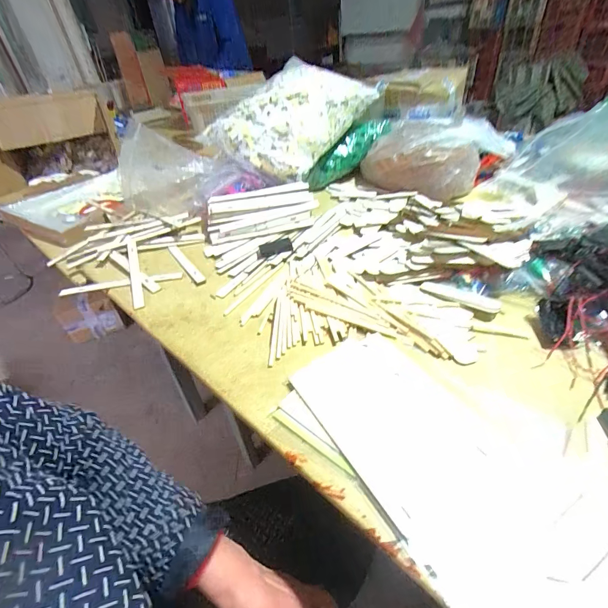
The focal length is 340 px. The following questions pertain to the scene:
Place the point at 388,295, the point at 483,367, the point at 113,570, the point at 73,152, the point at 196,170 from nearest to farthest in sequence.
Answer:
1. the point at 113,570
2. the point at 483,367
3. the point at 388,295
4. the point at 196,170
5. the point at 73,152

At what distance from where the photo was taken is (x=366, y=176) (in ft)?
2.646

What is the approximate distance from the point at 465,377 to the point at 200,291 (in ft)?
1.291

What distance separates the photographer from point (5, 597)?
0.154 meters

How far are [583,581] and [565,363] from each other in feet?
0.688

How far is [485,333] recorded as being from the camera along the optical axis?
0.418 metres

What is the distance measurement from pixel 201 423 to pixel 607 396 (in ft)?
3.660

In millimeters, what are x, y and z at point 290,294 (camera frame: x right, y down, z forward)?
(-20, -13, 498)

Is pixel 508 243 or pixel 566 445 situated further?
pixel 508 243

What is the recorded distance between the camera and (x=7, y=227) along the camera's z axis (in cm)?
193.2

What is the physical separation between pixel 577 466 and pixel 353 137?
75.9 centimetres

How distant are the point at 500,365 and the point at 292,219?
43.1 centimetres

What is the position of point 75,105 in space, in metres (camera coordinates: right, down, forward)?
(-0.666, -0.579, 0.982)

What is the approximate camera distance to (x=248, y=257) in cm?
58.9

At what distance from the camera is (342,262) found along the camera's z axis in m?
0.559

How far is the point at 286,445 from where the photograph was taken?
1.074ft

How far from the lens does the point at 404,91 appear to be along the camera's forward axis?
0.908 meters

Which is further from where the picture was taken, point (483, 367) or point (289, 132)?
point (289, 132)

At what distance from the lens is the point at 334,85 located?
0.755m

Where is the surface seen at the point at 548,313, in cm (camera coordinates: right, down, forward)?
(29.9, 1.2, 41.3)

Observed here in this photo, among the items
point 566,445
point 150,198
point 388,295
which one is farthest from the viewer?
point 150,198

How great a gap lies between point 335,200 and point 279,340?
44.9 cm
